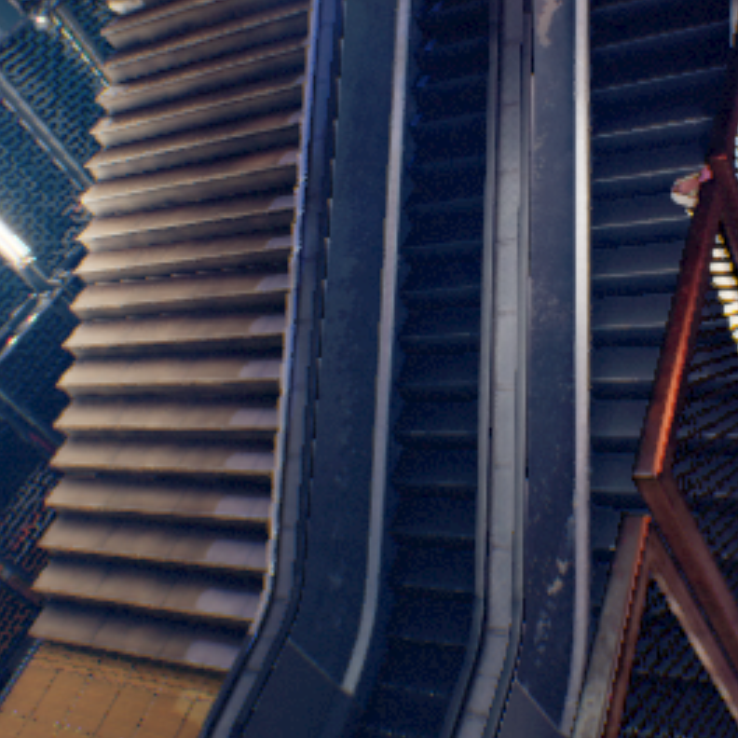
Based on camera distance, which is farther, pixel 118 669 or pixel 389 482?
pixel 118 669

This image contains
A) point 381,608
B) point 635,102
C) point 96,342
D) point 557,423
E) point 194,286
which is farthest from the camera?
point 96,342

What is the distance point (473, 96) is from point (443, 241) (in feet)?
5.02

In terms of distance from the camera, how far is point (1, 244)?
1055 centimetres

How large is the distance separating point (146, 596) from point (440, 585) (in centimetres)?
324

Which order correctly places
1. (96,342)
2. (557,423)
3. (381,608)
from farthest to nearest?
1. (96,342)
2. (381,608)
3. (557,423)

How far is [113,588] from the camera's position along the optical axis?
1006cm

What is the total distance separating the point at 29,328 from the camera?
10.6m

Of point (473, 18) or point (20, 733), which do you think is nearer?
point (473, 18)

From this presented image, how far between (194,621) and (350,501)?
250cm

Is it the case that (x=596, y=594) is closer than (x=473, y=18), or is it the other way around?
(x=596, y=594)

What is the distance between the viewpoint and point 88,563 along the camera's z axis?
34.6 feet

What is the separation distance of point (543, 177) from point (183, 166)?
4988 mm

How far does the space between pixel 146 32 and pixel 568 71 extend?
233 inches

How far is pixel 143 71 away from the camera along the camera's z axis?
10.9m

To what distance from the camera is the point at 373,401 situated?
326 inches

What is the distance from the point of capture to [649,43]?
7225 millimetres

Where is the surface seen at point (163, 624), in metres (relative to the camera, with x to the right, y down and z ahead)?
(-1.93, 2.41, 9.75)

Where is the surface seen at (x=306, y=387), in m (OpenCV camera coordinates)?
(-0.48, 0.10, 7.81)

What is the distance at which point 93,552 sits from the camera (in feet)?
34.1

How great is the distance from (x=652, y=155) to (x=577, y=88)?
34.9 inches

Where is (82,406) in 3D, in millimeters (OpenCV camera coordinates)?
(-3134, 315, 10882)

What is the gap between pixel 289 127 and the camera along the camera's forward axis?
9.15 m
